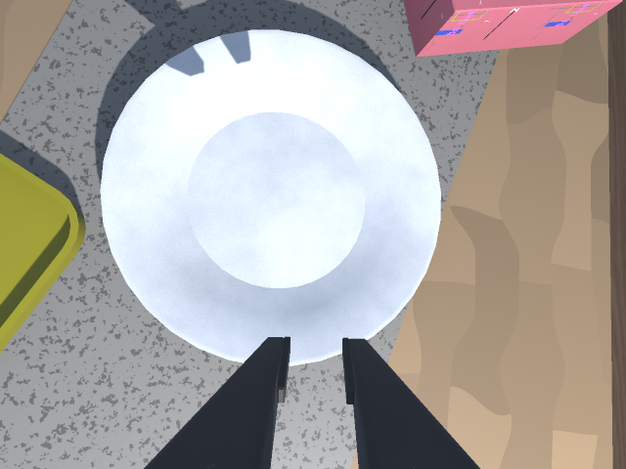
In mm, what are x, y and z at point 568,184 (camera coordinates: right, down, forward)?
(183, -36, 310)

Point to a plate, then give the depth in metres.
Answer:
(270, 195), 0.259 metres

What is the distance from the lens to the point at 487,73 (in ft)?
1.000

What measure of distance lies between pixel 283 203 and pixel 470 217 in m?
0.128

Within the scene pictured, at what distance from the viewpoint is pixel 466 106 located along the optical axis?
29.8 centimetres

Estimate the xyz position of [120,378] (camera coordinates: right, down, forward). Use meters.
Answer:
(-0.104, 0.078, 0.235)

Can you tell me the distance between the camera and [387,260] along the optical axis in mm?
260

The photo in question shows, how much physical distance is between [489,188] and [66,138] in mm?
265

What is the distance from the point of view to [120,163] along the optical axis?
0.227m

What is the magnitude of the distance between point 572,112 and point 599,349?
0.170 metres

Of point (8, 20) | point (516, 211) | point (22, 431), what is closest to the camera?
point (22, 431)

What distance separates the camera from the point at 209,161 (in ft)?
0.832

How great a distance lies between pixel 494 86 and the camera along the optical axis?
1.003 ft

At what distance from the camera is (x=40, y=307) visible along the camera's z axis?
231 mm

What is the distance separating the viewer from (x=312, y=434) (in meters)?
0.253

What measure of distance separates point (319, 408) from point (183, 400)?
7.8 centimetres

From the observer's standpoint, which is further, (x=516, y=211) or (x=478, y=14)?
(x=516, y=211)

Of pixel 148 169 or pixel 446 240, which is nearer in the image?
pixel 148 169
